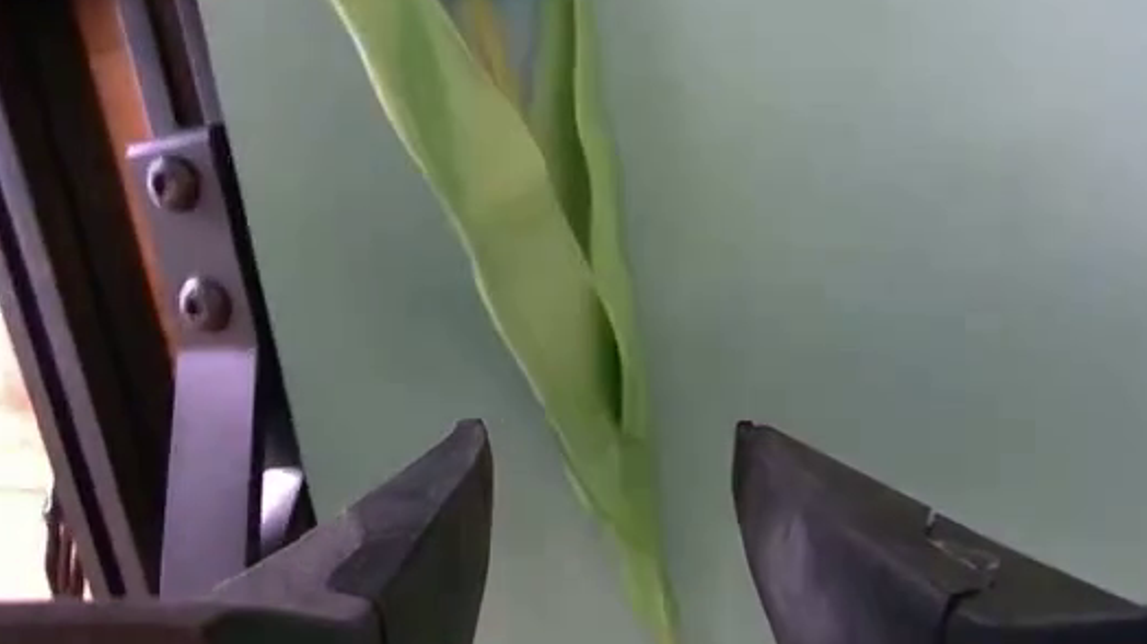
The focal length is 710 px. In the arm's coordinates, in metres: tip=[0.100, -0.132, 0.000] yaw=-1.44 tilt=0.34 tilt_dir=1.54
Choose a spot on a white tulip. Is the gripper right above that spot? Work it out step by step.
White tulip: at (526, 215)
Where the gripper would land: (622, 442)
Offset right in the picture ~ -0.014 m
Offset up in the picture ~ 0.035 m
Picture right, in the arm's axes = (cos(yaw), sin(yaw)) = (cos(-1.44), sin(-1.44)) = (0.130, -0.991)
Picture up, in the arm's axes = (-sin(yaw), cos(yaw)) = (0.991, 0.130)
Move = offset right * picture right + offset up * picture up = -0.014 * (0.130, -0.991) + 0.035 * (0.991, 0.130) = (0.033, 0.018) m
New position = tip + move = (0.100, -0.132) + (0.033, 0.018) = (0.133, -0.114) m
Distance to move = sqrt(0.033**2 + 0.018**2) = 0.038 m
Lined up (within 0.02 m)? 0.038 >= 0.02, so no
